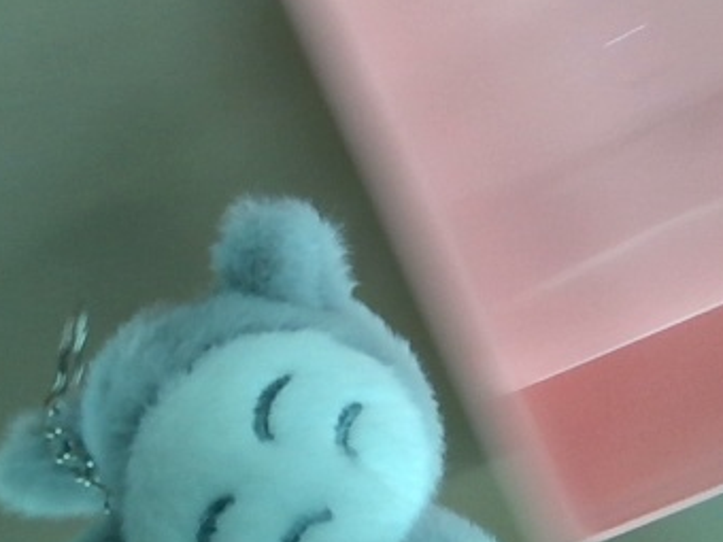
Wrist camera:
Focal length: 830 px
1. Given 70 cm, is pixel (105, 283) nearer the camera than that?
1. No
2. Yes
2. Yes
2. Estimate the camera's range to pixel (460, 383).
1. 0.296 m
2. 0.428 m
2. 0.428 m
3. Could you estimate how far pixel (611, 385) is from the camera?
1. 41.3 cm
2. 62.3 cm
1. 41.3 cm
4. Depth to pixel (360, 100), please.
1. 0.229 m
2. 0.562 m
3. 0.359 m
3. 0.359 m
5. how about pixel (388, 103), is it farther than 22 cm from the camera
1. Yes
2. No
1. Yes
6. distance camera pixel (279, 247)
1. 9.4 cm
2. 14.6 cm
2. 14.6 cm
